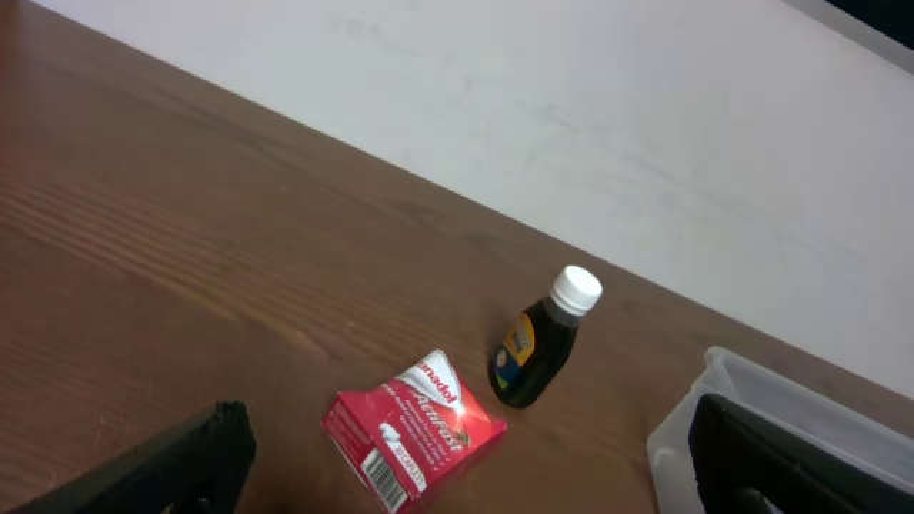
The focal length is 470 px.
<question>If I wanted my jaws lined up with the red box at (416, 430), how far would I slide sideways? Reply in plain English.</question>
<answer>The off-center distance of the red box at (416, 430) from the gripper centerline is 2.4 cm to the left.</answer>
<question>Along the approach direction, how far must the gripper still advance to reach the red box at (416, 430)? Reply in plain English.</question>
<answer>The approach-axis offset between the TCP and the red box at (416, 430) is 11.5 cm.</answer>
<question>Does the bottle at (541, 343) lie left or right of the jaws? Reply in plain English.</question>
<answer>In this image, the bottle at (541, 343) sits on the gripper's right.</answer>
<question>Along the gripper's pointing direction, how far is the fingertip plane from the bottle at (541, 343)? Reply in plain English.</question>
<answer>The gripper's remaining advance to be level with the bottle at (541, 343) is 19.1 cm.</answer>
